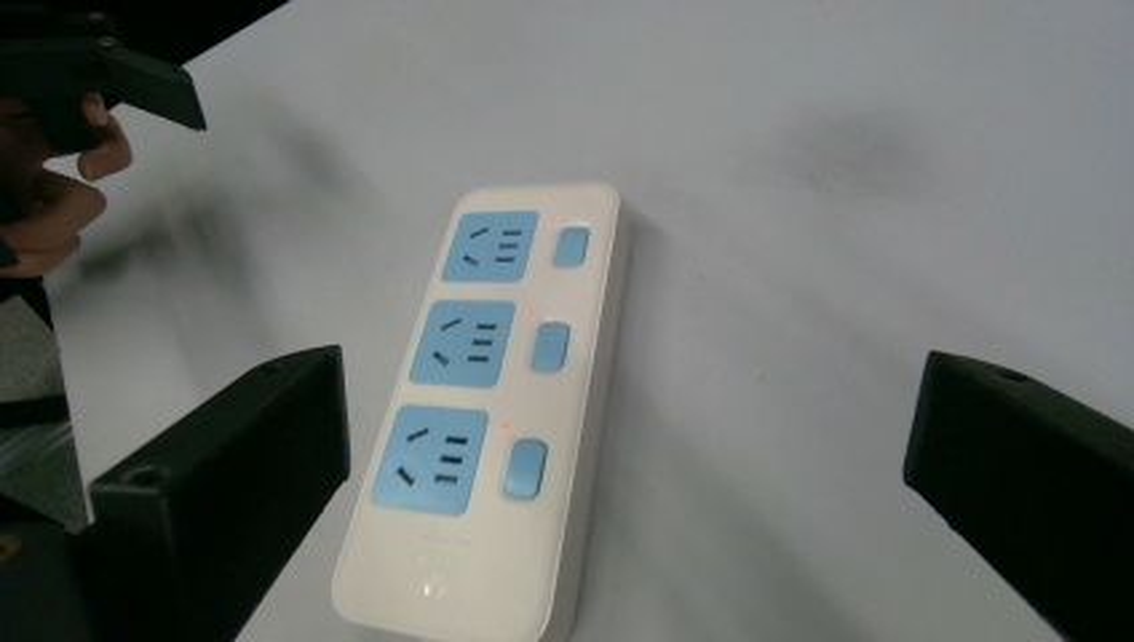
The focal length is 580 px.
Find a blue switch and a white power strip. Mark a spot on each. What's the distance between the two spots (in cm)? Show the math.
Blue switch: pixel (530, 448), depth: about 18.0 cm
White power strip: pixel (458, 568), depth: about 16.7 cm
Difference in the image plane: about 3.8 cm
Depth difference = 18.0 - 16.7 = 1.3 cm
Straight-line distance = sqrt(difference in the image plane^2 + depth difference^2) = sqrt(3.8^2 + 1.3^2) = 4.0 cm
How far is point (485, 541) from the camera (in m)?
0.17
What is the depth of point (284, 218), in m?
0.32
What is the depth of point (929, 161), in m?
0.23
